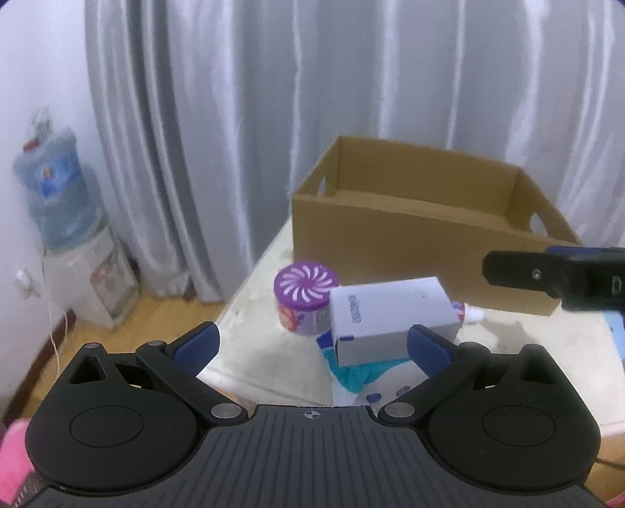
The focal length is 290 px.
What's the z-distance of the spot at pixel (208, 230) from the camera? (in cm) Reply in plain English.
Along the camera's viewing axis, the spot at pixel (208, 230) is 79.4 centimeters out.
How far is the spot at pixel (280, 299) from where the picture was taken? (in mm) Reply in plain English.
The distance from the camera to the spot at pixel (280, 299) is 290 millimeters.
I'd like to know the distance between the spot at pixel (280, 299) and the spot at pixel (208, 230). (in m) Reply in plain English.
Measured in 3D, the distance from the spot at pixel (280, 299) to the spot at pixel (208, 230) is 0.586 meters.
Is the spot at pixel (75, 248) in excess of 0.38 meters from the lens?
Yes
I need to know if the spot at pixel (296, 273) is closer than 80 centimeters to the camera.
Yes
